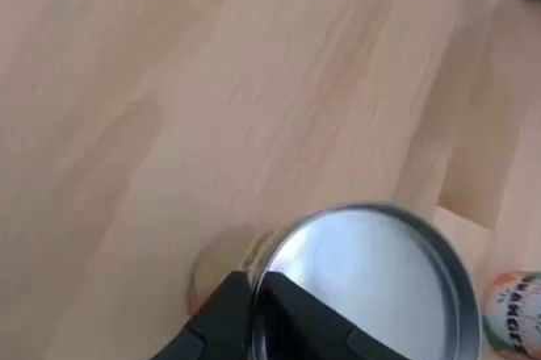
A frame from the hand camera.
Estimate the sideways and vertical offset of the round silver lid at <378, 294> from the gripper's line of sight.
Move the gripper 1.4 in right and 0.3 in down.
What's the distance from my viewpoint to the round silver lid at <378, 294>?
The camera is 4.8 in from the round silver lid at <378, 294>.
